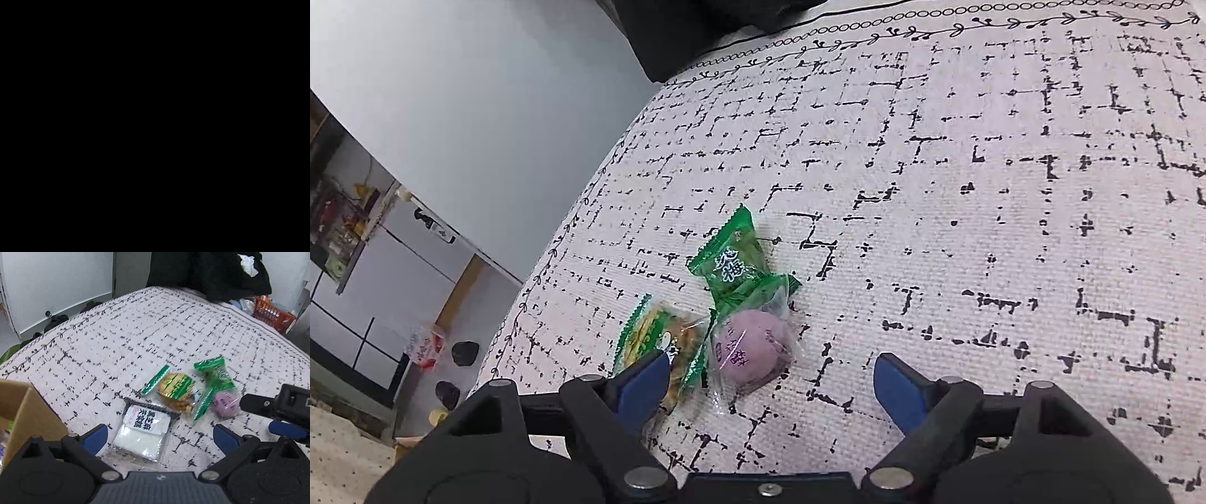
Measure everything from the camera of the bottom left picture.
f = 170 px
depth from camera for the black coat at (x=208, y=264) roughly 15.2 inches
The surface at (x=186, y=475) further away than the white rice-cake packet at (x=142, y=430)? no
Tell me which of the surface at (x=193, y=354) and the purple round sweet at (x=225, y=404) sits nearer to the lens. the purple round sweet at (x=225, y=404)
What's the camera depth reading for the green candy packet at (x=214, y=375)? roughly 9.0 inches
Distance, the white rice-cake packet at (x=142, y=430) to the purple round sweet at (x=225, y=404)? roughly 4.2 inches
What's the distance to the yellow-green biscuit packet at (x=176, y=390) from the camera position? roughly 8.3 inches
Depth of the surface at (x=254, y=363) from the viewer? roughly 11.4 inches
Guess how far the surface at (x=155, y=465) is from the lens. roughly 6.5 inches
